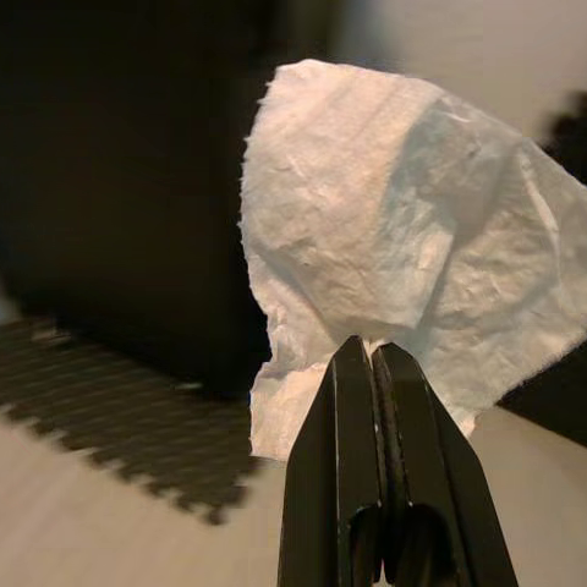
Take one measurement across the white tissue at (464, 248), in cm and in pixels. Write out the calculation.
Physical span ≈ 7.8 cm
Opposite edges: (457, 98), (473, 418)
Apparent span = √((473 - 457)² + (418 - 98)²) = 320 px
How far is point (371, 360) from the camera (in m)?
0.101
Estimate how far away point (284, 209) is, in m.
0.111
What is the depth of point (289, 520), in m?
0.066
